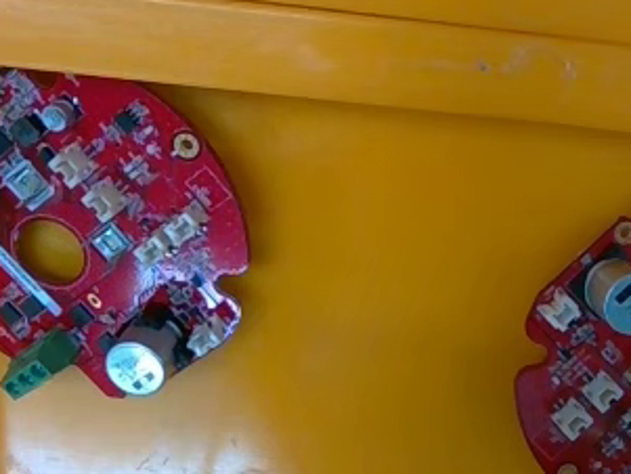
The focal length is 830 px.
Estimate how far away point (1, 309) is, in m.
0.221
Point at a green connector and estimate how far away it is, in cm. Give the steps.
Location: (47, 357)
Edge pixels: (4, 389), (72, 338)
Apparent size = √((72 - 4)² + (389 - 338)²) = 85 px
True size ≈ 2.1 cm
Distance = focal length · true size / apparent size = 830 · 2.1 / 85 = 20.5 cm
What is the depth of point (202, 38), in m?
0.139
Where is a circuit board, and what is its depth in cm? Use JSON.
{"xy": [608, 422], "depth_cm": 22.4}
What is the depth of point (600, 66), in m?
0.141
